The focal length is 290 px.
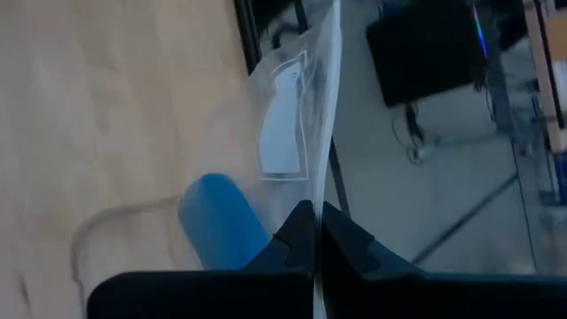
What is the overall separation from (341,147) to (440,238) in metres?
1.390

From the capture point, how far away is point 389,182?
6.733 ft

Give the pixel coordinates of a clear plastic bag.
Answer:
(297, 133)

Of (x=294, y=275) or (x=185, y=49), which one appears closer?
(x=294, y=275)

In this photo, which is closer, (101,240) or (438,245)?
(101,240)

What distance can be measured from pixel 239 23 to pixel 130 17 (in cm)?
16.0

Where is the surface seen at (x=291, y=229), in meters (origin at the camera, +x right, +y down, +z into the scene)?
(0.002, 0.019, 0.078)

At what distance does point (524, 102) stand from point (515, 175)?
85.82 inches

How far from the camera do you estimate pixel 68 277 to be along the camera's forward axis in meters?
0.289

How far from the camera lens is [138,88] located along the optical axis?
35.1cm

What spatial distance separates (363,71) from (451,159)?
141.6cm

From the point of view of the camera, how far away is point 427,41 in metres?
1.747

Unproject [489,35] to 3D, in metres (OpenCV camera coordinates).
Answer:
(1.376, -0.844, 1.915)

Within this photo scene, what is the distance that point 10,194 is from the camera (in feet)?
0.883

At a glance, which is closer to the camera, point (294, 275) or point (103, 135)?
point (294, 275)

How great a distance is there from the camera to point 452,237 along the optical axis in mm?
2560

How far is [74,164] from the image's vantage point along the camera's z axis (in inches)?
11.90

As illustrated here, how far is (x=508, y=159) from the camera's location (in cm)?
381.2
